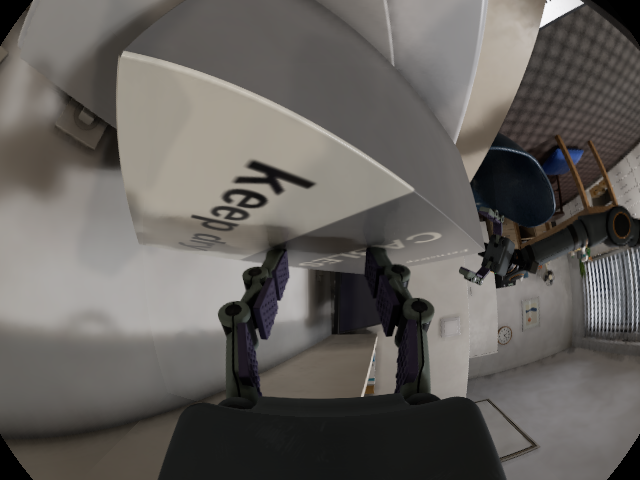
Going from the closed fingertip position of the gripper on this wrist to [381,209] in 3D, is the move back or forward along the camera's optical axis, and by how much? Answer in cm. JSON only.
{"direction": "back", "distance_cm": 5.0}

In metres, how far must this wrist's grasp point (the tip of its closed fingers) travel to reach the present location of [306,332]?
0.951

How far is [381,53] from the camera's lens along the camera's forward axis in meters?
0.115

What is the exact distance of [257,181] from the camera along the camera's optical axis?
0.215 ft

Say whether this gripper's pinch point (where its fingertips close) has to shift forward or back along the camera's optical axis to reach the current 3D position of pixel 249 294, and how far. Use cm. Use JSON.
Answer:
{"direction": "back", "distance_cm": 3.4}

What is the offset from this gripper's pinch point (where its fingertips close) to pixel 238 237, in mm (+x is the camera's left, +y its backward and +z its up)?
(50, 16, 23)

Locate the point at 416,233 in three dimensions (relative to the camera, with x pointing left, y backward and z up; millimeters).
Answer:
(-55, -121, 4)

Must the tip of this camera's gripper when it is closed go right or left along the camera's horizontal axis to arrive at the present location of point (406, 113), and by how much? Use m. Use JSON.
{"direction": "right", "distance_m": 0.040}

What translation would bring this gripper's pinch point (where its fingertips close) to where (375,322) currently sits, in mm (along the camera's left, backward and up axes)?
(-312, -1060, -447)

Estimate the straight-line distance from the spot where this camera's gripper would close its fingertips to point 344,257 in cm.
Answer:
4.7

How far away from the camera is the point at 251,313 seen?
10.3 cm

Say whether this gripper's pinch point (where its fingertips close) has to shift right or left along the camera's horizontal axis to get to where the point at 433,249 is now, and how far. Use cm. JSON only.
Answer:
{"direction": "right", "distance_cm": 8.6}

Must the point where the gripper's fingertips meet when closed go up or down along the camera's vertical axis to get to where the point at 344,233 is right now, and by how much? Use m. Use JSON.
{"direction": "up", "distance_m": 0.025}

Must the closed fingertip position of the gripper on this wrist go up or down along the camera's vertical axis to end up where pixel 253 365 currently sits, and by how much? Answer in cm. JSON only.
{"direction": "down", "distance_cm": 2.7}

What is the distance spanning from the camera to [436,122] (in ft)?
0.517

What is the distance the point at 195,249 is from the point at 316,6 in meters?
0.175

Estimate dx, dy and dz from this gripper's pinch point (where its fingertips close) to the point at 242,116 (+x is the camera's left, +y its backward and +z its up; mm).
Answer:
(19, 99, 47)

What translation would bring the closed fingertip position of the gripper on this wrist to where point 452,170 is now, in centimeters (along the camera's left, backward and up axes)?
(-9.3, -0.1, 7.3)

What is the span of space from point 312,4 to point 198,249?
173 mm

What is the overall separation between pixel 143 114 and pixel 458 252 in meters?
0.223
